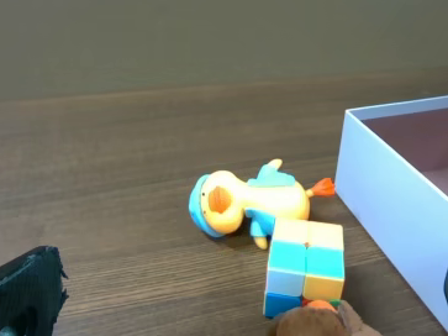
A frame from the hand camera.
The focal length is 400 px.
Input: Suppose scene points in front of the lens get negative z values. Which object's z is the maximum of the two, the yellow duck toy or the brown plush?
(A) the yellow duck toy
(B) the brown plush
Output: B
Input: Using clock directions with 12 straight ahead, is the brown plush nearer 3 o'clock or 9 o'clock for someone behind the camera facing the same way?
(A) 3 o'clock
(B) 9 o'clock
Output: A
Input: Which half of the photo would a careless crop have to discard to lose the brown plush, right or left?
(A) left
(B) right
Output: B
Input: A scan reads the image's pixels row by row starting from the bottom. Which does it reach first, the pastel cube at (275, 300) or the yellow duck toy?
(A) the pastel cube
(B) the yellow duck toy
Output: A
Input: Turn the image a quarter turn anticlockwise: which of the brown plush or the yellow duck toy is then nearer the right-hand edge?
(A) the yellow duck toy
(B) the brown plush
Output: B
